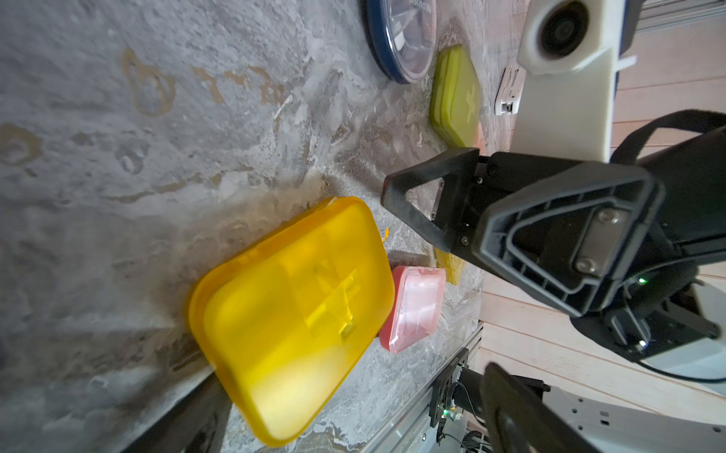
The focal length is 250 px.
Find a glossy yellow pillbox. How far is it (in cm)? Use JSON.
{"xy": [288, 312], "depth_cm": 9.7}
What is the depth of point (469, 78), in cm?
25.0
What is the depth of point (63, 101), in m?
0.064
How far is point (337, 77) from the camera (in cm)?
13.9
